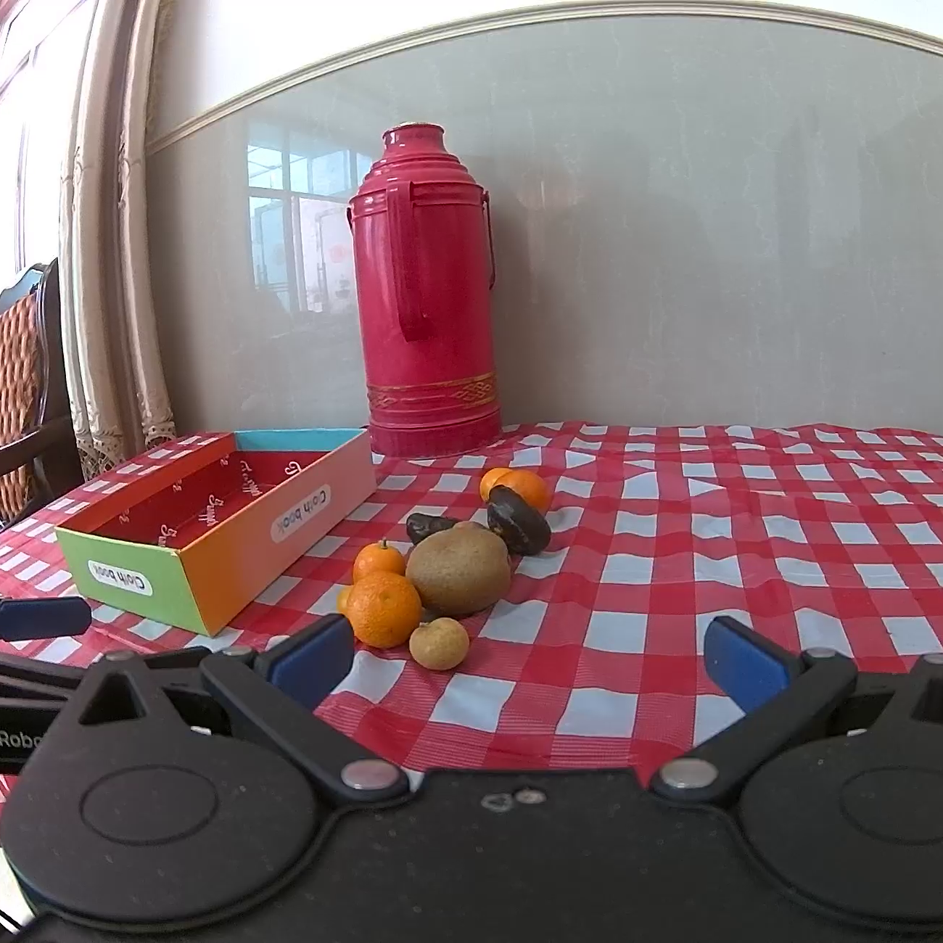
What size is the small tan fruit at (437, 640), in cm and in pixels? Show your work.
Real span ≈ 2.5 cm
Edges: (430, 621), (449, 670)
Span in the image = √((449 − 430)² + (670 − 621)²) = 53 px
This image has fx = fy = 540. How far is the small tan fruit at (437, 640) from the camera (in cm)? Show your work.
Depth = focal length × real span ÷ span in the image = 540 × 2.5 ÷ 53 = 25.5 cm
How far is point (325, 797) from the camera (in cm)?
5.4
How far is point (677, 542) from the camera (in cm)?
35.0
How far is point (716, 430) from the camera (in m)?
0.58
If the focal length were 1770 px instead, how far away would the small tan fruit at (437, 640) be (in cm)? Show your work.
Depth = focal length × real span ÷ span in the image = 1770 × 2.5 ÷ 53 = 83.5 cm
